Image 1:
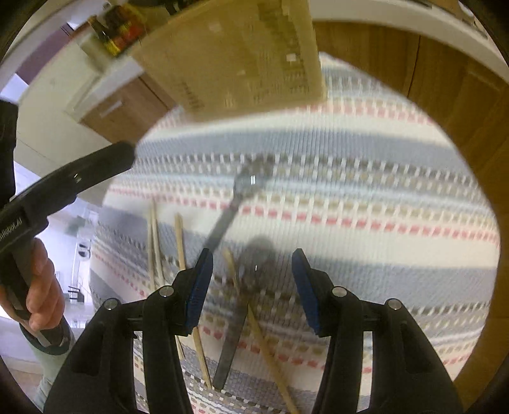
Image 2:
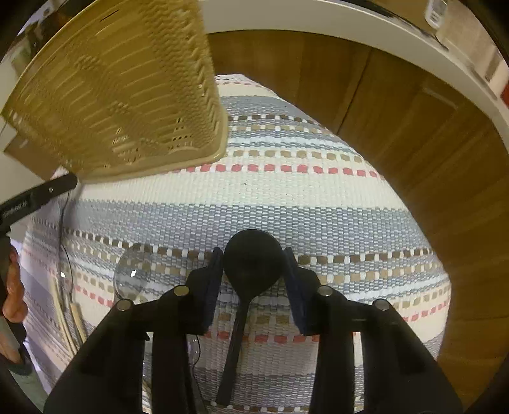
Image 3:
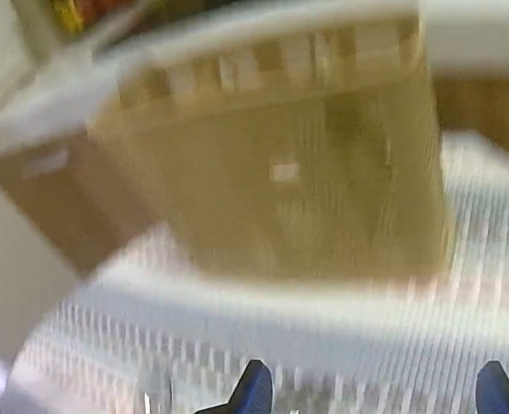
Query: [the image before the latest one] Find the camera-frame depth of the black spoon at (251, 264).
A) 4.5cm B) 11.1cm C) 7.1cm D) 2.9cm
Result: B
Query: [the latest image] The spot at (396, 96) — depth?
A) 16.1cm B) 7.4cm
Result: A
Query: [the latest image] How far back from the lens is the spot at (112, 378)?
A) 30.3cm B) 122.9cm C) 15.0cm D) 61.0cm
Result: A
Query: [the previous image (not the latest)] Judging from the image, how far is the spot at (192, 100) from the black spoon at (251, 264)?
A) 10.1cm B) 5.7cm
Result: A
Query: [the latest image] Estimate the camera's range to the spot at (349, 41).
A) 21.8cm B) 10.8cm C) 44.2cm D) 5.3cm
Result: A
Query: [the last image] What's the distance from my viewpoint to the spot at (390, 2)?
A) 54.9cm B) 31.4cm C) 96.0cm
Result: B
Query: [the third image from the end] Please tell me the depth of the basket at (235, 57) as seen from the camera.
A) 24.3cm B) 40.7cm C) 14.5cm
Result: C
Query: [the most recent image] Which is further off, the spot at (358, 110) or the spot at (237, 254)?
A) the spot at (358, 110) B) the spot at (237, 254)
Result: B
